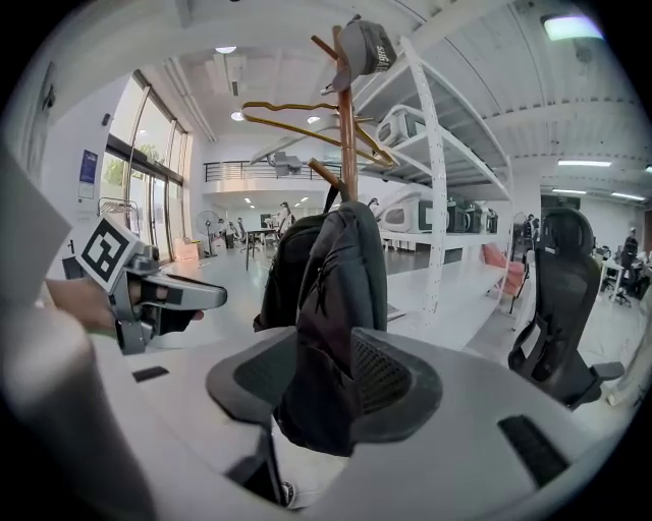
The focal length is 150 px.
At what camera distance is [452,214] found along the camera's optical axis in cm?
75.9

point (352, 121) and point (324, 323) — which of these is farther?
point (352, 121)

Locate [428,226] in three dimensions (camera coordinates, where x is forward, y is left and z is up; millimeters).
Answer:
(681, -510, 151)

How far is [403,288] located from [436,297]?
473mm

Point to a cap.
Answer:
(365, 46)

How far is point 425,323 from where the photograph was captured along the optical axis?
53.6cm

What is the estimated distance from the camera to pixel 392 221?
0.737 meters

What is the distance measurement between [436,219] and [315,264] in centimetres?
48.2

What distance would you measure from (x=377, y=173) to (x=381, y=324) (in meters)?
1.118

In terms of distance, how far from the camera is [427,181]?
3.733 ft

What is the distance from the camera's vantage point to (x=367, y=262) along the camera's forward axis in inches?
6.85

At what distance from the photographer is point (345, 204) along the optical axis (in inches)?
8.17

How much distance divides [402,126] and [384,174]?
0.499 m

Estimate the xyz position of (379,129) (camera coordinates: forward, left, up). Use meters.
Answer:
(0.650, -0.279, 0.669)

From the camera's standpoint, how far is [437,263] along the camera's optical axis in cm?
48.0

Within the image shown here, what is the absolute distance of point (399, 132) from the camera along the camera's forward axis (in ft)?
1.785

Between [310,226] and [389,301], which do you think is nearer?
[310,226]
